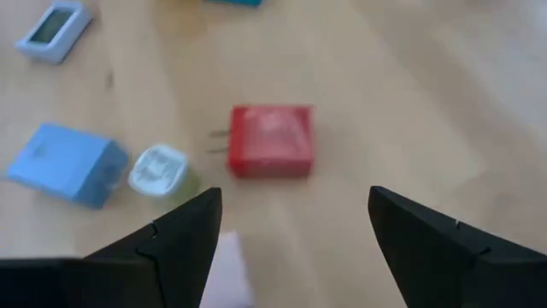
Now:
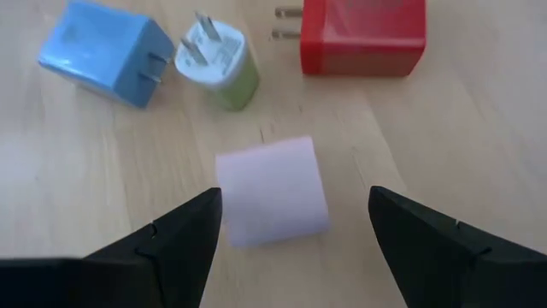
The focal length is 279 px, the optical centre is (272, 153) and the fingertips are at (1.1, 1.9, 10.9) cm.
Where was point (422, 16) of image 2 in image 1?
[310, 141]
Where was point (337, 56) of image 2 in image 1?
[255, 168]
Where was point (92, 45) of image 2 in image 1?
[59, 161]
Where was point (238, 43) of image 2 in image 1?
[179, 163]
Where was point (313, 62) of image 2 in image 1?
[239, 171]
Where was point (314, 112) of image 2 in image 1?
[242, 207]
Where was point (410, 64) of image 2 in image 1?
[306, 170]
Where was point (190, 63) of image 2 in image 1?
[142, 178]
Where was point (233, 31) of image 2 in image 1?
[176, 153]
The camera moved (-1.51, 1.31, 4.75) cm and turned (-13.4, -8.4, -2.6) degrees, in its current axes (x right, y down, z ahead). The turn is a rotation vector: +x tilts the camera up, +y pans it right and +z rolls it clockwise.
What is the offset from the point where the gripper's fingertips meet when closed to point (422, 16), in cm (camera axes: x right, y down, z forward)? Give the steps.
In image 1: (310, 141)
Lens distortion: small
Without the rotation = (310, 141) rotated by (13.4, 8.4, 2.6) degrees = (357, 75)
Shift in x = 357 - 422 = -65 px
Pixels from centre = 357 - 272 = 85 px
Depth = (focal length · move right - pixels from centre · move ahead) / shift = (279 · (-1.51) - 85 · 4.75) / (-65) = (-421.29 - 403.75) / (-65) = -825.04 / (-65) = 12.7 cm
Right of the camera = (x - centre x) · depth / focal length = (422 - 272) · 12.7 / 279 = 6.8 cm
Down from the camera = (y - centre y) · depth / focal length = (16 - 153) · 12.7 / 279 = -6.2 cm
From the fingertips = (right, down, depth) - fingertips = (6.8, -6.2, 12.7) - (1.1, 1.9, 10.9) = (5.7, -8.1, 1.8) cm
Between the fingers? no
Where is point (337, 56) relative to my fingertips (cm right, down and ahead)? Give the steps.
In image 1: (255, 168)
Lens distortion: small
Without the rotation = (255, 168) rotated by (13.4, 8.4, 2.6) degrees = (297, 102)
Shift in y = 102 - 56 = 46 px
Pixels from centre = 102 - 153 = -51 px
Depth = (focal length · move down - pixels from centre · move ahead) / shift = (279 · 1.31 - (-51) · 4.75) / 46 = (365.49 - (-242.25)) / 46 = 607.74 / 46 = 13.2 cm
Right of the camera = (x - centre x) · depth / focal length = (337 - 272) · 13.2 / 279 = 3.1 cm
Down from the camera = (y - centre y) · depth / focal length = (56 - 153) · 13.2 / 279 = -4.6 cm
From the fingertips = (right, down, depth) - fingertips = (3.1, -4.6, 13.2) - (1.1, 1.9, 10.9) = (2.0, -6.5, 2.3) cm
Between the fingers? no
